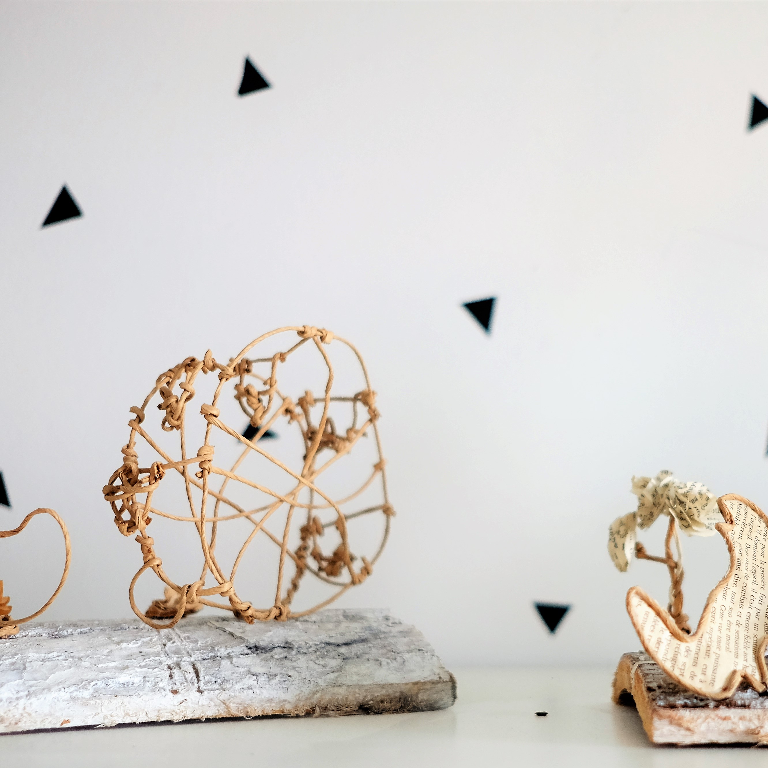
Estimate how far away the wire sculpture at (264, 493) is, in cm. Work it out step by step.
Endpoints: (273, 329), (272, 620)
True span ≈ 14.2 cm
Span in pixels = √((273 - 272)² + (620 - 329)²) = 291 px
Focal length ≈ 1370 px
Depth = focal length × true span / span in pixels = 1370 × 14.2 / 291 = 66.9 cm
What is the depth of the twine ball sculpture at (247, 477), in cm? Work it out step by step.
Endpoints: (278, 327), (278, 618)
True span ≈ 14.2 cm
Span in pixels = 618 - 327 = 291 px
Depth = focal length × true span / span in pixels = 1370 × 14.2 / 291 = 66.9 cm
